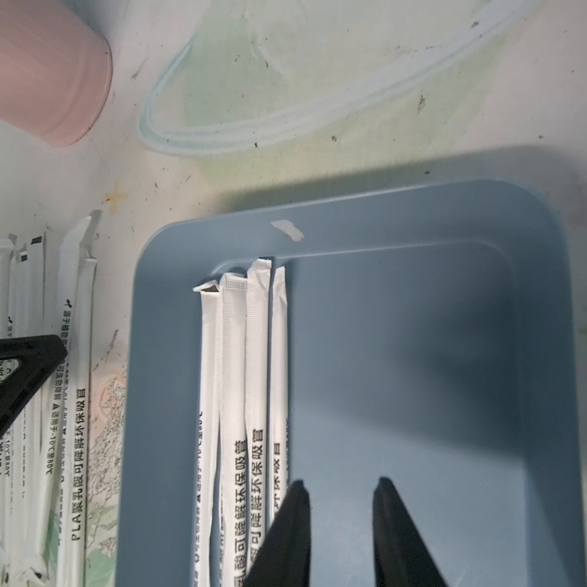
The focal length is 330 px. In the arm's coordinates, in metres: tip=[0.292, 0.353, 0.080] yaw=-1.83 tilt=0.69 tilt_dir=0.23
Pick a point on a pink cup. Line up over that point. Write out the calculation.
Pink cup: at (13, 54)
Where the gripper would land: (383, 438)
Offset right in the image ≈ -0.214 m
Offset up in the image ≈ 0.207 m
Image right, in the arm's axes = (cos(yaw), sin(yaw)) = (cos(-1.83), sin(-1.83)) = (-0.256, -0.967)
Image up, in the arm's axes = (-sin(yaw), cos(yaw)) = (0.967, -0.256)
Move = offset right * image right + offset up * image up = -0.214 * (-0.256, -0.967) + 0.207 * (0.967, -0.256) = (0.255, 0.154) m
Goal = tip + move = (0.292, 0.353) + (0.255, 0.154) = (0.547, 0.507) m
Length of the move = sqrt(0.255^2 + 0.154^2) = 0.298 m
Already lined up (within 0.02 m)? 0.298 >= 0.02, so no
